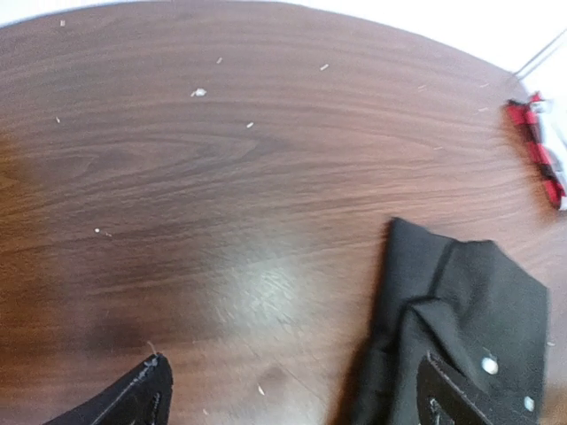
Prompt: Tell me which of the point at (279, 32) and the point at (239, 251) is more distant from the lens.
Response: The point at (279, 32), by depth.

Prompt: Is the point at (156, 308) less than 0.4 metres away from where the picture was taken? Reply YES or NO.
Response: YES

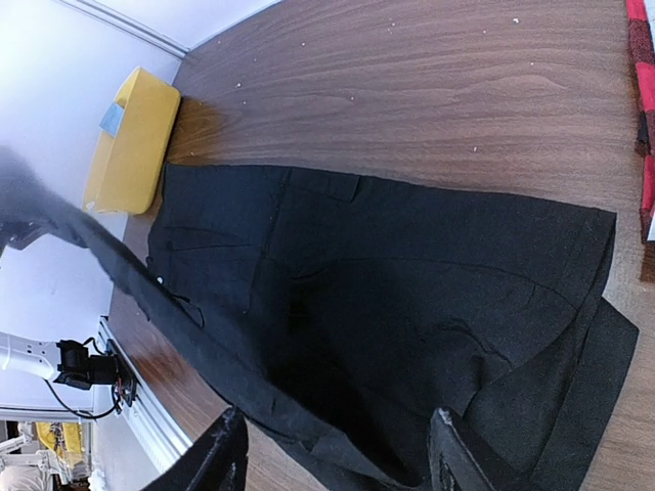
Prompt: Tell me which of the point at (216, 194) and the point at (516, 365) is more distant from the lens.
Response: The point at (216, 194), by depth.

Prompt: Is the point at (116, 291) less than 0.9 metres away from where the picture was taken? Reply YES or NO.
Response: YES

